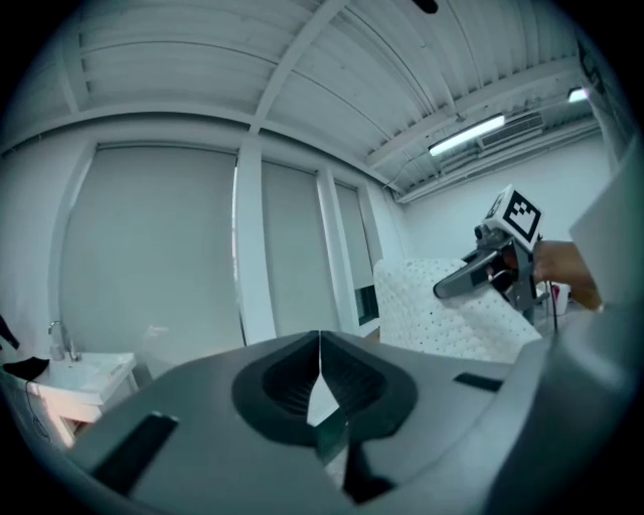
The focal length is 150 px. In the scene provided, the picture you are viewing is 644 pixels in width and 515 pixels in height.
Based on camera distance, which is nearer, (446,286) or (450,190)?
(446,286)

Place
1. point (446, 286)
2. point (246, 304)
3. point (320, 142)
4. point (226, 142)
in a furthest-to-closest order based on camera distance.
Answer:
point (320, 142) > point (226, 142) > point (246, 304) > point (446, 286)

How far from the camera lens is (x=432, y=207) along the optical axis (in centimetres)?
265.8

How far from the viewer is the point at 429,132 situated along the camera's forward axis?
1310mm

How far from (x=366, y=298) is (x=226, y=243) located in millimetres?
2065

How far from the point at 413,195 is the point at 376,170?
3.438 feet

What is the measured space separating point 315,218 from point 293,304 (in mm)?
967

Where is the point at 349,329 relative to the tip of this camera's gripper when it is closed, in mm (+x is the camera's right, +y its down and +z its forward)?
(286, 725, 1414)

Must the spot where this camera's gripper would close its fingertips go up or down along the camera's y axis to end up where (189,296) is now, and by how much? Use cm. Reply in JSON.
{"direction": "down", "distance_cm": 21.9}

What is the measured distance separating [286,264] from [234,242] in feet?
1.60

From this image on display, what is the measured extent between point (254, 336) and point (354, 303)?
1.03 m

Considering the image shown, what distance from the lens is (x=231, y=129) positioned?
3.449 ft

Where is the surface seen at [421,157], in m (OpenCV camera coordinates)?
(1.688, -1.707, 2.047)

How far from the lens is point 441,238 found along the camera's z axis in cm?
255.0

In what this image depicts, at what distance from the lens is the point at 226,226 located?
1094mm

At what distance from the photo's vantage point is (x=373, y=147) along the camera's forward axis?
72.60 inches

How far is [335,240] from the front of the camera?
1.66 metres

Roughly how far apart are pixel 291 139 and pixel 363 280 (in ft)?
6.56

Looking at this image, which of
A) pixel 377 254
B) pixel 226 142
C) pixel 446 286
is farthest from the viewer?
pixel 377 254

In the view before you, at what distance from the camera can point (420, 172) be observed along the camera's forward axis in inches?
96.92

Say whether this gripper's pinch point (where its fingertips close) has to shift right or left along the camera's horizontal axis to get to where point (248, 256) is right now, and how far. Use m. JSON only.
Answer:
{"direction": "left", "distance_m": 0.558}

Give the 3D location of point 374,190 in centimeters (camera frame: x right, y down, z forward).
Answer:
(90.1, -114.2, 240.5)

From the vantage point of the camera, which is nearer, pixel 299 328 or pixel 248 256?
pixel 248 256

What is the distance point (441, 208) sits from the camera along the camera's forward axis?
99.27 inches

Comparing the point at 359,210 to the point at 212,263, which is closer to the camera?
the point at 212,263

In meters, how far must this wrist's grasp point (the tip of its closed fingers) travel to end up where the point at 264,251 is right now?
1.14

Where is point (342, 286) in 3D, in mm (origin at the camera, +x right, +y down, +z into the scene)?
(217, 311, 1589)
